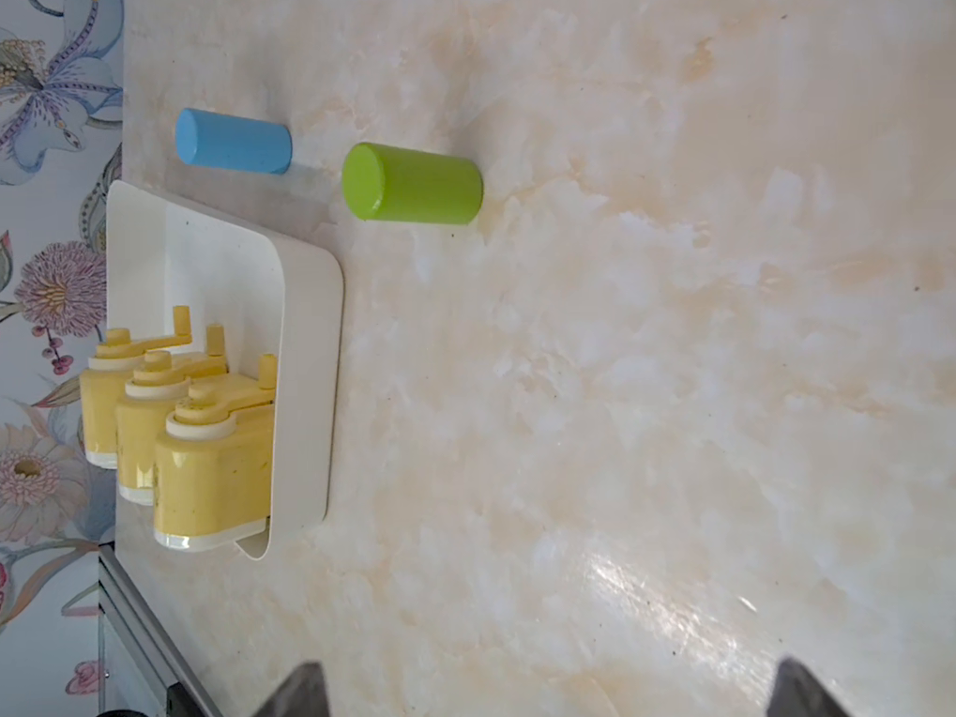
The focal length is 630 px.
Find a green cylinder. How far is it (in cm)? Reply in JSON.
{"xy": [414, 187], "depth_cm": 26.4}
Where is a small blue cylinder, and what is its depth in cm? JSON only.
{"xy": [220, 140], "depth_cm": 35.9}
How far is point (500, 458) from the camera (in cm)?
30.1
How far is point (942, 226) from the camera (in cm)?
18.2
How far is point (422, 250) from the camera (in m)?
0.325
